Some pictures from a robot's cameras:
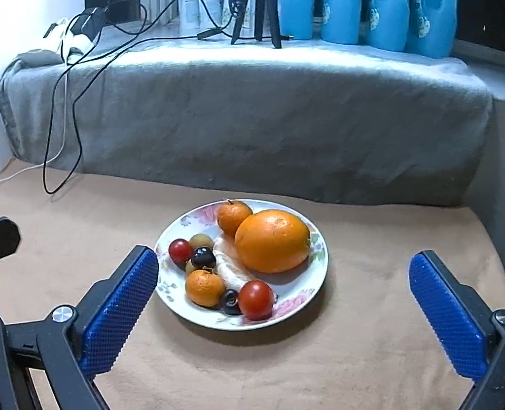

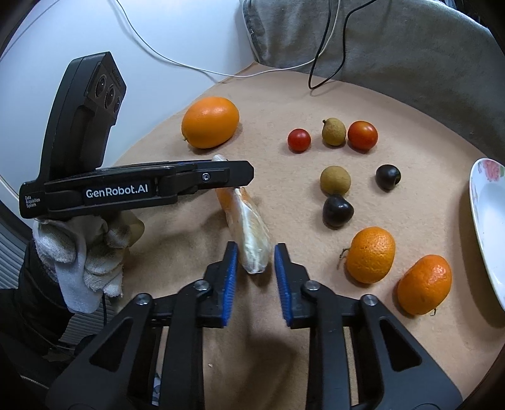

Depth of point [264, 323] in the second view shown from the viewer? 4.3 in
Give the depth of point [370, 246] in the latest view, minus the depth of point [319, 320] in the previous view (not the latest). -6.7 in
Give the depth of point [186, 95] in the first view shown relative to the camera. 14.1 in
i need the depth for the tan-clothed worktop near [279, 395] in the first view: 8.3 in
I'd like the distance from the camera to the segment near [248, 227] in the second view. 4.5 in
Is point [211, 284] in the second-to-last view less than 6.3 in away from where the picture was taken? no
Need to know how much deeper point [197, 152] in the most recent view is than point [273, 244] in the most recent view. 3.7 in
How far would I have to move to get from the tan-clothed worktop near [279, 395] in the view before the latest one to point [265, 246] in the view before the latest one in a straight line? 5.4 in
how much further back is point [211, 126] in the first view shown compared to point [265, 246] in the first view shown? 3.8 in
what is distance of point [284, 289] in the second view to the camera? 3.2 in
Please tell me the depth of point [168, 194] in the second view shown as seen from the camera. 3.5 in
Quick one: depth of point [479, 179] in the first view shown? 13.6 in
